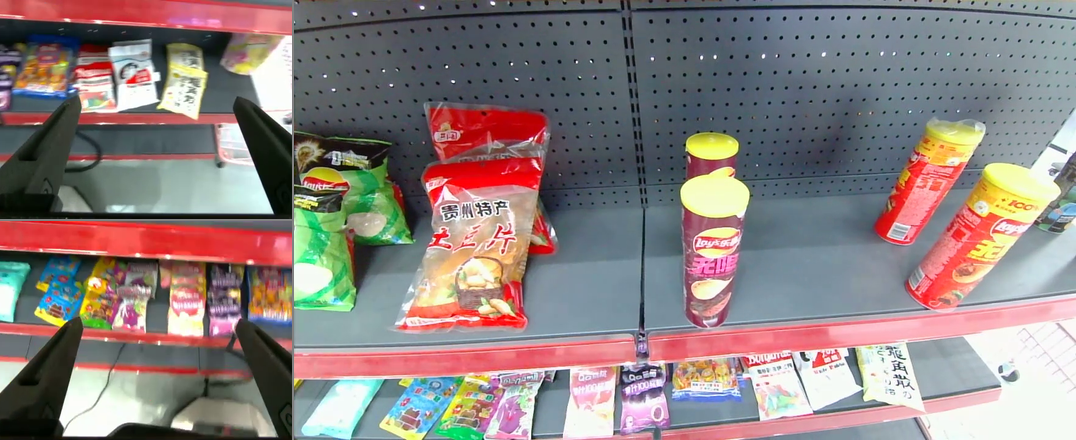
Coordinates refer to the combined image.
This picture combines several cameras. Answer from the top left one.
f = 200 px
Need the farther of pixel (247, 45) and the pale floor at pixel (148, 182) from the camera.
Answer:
The pale floor at pixel (148, 182).
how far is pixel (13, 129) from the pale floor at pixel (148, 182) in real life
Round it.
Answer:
71 cm.
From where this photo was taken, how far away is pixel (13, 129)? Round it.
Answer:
95 cm.
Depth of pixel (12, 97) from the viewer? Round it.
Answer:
61 cm.
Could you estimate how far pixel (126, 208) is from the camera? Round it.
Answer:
96 cm.
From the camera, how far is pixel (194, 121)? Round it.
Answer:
68 cm.
